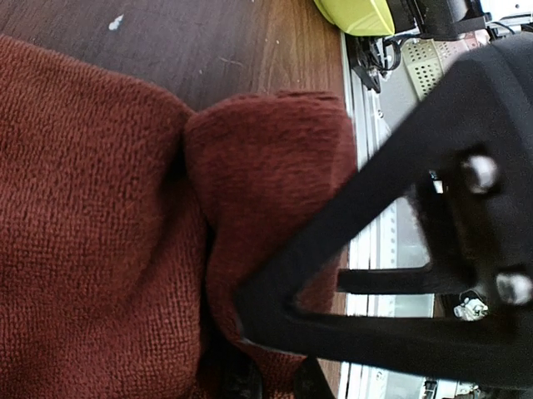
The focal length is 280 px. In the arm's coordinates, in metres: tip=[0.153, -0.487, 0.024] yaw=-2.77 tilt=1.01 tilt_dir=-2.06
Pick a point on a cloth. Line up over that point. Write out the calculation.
Cloth: at (143, 203)
Going straight down, the gripper lands at: (246, 343)
Error right in the picture ≈ -0.049 m
Error up in the picture ≈ 0.049 m
Picture right, in the arm's axes = (cos(yaw), sin(yaw)) = (cos(-2.77), sin(-2.77)) = (-0.932, -0.363)
Picture up, in the arm's axes = (-sin(yaw), cos(yaw)) = (0.363, -0.932)
Move = error right · picture right + error up · picture up = -0.049 · (-0.932, -0.363) + 0.049 · (0.363, -0.932) = (0.063, -0.028) m
New position = tip + move = (0.153, -0.487) + (0.063, -0.028) = (0.216, -0.515) m
Distance to move = √(0.063² + (-0.028)²) = 0.069 m
Lined up already (within 0.02 m)? 0.069 ≥ 0.02, so no
